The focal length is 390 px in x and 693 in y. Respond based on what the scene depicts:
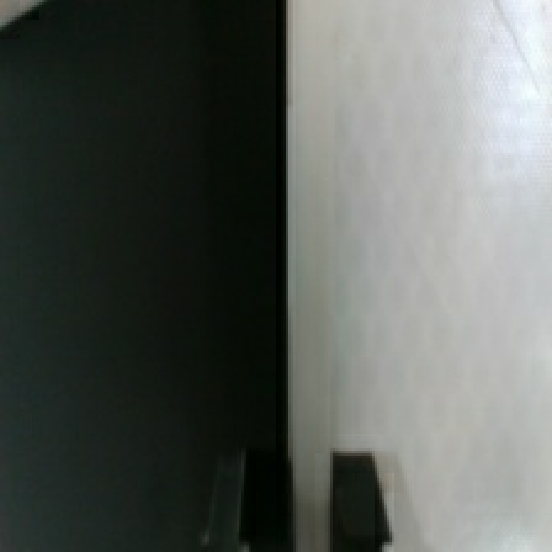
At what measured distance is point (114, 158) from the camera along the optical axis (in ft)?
0.309

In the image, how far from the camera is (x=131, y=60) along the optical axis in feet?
0.300

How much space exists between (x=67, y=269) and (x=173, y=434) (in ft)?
0.116

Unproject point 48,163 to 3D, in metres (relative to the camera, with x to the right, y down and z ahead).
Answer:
(-0.056, -0.015, 0.094)

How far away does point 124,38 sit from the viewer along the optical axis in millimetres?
91

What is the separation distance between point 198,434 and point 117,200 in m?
0.039

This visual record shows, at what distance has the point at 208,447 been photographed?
10.3 cm

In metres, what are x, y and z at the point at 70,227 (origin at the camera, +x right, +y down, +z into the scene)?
(-0.052, -0.006, 0.096)

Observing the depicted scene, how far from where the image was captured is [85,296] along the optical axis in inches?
3.88

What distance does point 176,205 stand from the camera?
3.76 inches

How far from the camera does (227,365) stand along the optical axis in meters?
0.100

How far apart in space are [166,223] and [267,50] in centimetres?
3.4

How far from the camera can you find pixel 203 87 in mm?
92

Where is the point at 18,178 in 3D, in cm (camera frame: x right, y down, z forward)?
(-6.3, -1.3, 9.5)

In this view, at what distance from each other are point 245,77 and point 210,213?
2.0cm

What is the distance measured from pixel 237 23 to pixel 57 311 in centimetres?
6.1

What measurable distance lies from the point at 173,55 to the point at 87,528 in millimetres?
75

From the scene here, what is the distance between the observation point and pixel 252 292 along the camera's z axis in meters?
0.098
